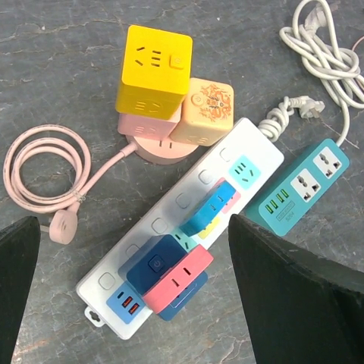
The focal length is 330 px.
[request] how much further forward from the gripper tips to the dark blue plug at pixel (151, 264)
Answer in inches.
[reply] Roughly 2.1 in ahead of the tips.
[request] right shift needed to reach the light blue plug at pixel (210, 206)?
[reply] Yep
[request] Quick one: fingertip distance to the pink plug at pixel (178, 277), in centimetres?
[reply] The fingertips are 11.9 cm from the pink plug at pixel (178, 277).
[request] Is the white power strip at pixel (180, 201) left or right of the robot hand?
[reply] The answer is right.
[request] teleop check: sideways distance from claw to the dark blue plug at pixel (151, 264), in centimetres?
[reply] From here, 1.5 cm to the right.
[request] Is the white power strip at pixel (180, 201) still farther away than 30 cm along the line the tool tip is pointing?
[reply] Nope
